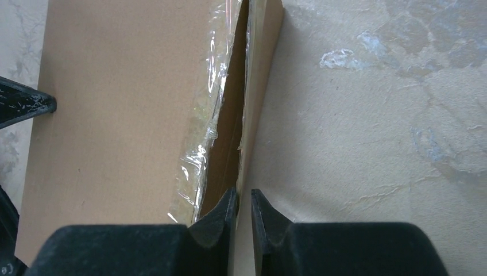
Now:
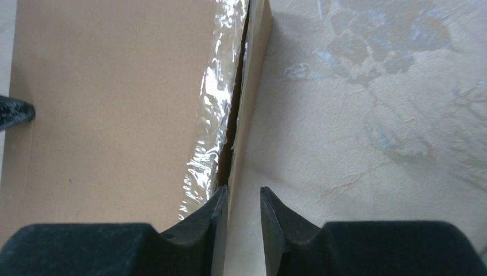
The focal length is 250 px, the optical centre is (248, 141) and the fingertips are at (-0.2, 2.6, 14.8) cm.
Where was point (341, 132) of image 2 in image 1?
[381, 133]
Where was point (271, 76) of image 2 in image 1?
[307, 61]
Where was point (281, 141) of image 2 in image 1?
[308, 136]
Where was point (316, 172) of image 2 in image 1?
[344, 176]
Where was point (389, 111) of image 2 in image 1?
[446, 114]
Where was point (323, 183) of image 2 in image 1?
[350, 190]
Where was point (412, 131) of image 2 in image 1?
[476, 142]
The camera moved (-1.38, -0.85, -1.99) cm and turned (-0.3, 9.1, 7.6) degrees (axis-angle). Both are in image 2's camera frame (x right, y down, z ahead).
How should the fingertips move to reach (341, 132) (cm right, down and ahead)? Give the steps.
In image 1: (381, 133)
Lens distortion: small
Without the rotation = (381, 133) rotated by (0.3, -9.1, -7.6) degrees = (332, 118)
Parallax in y = 118 - 132 = -14 px
Pixels from centre = 118 - 141 = -23 px
Depth = (focal length · move down - pixels from centre · move ahead) / parallax = (250 · (-0.85) - (-23) · (-1.99)) / (-14) = (-212.5 - 45.77) / (-14) = -258.27 / (-14) = 18.4 cm
Right of the camera = (x - centre x) · depth / focal length = (341 - 248) · 18.4 / 250 = 6.8 cm
Down from the camera = (y - centre y) · depth / focal length = (132 - 141) · 18.4 / 250 = -0.7 cm
Offset = (right, down, depth) - fingertips = (6.8, -0.7, 18.4) - (-0.2, 2.6, 14.8) = (7.0, -3.3, 3.6) cm
If I closed now, would that point be between the fingertips? no
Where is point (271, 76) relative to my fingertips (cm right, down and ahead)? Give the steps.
In image 1: (307, 61)
Lens distortion: small
Without the rotation = (307, 61) rotated by (0.3, -9.1, -7.6) degrees = (256, 57)
Parallax in y = 57 - 76 = -19 px
Pixels from centre = 57 - 141 = -84 px
Depth = (focal length · move down - pixels from centre · move ahead) / parallax = (250 · (-0.85) - (-84) · (-1.99)) / (-19) = (-212.5 - 167.16) / (-19) = -379.66 / (-19) = 20.0 cm
Right of the camera = (x - centre x) · depth / focal length = (271 - 248) · 20.0 / 250 = 1.8 cm
Down from the camera = (y - centre y) · depth / focal length = (76 - 141) · 20.0 / 250 = -5.2 cm
Offset = (right, down, depth) - fingertips = (1.8, -5.2, 20.0) - (-0.2, 2.6, 14.8) = (2.0, -7.8, 5.2) cm
If I closed now, would that point be between the fingertips? no
